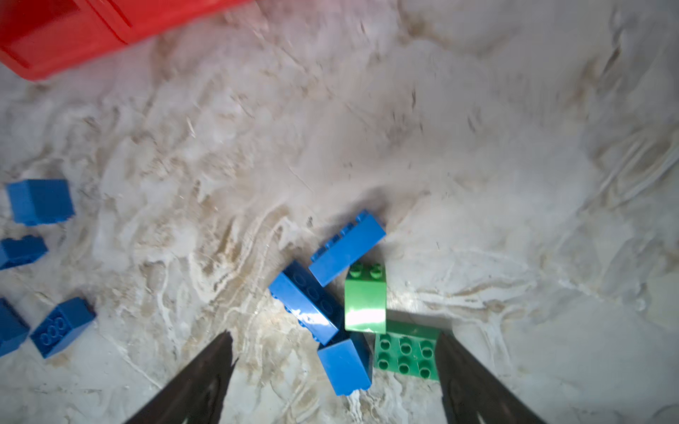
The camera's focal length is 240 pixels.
1. Pulling a blind down over this picture from the top, which disappears first: the blue brick at 317,311 or the blue lego at 361,234?
the blue lego
2. Scanning the photo from top to bottom, do you reach the blue brick at 317,311 after the blue lego at 361,234?
yes
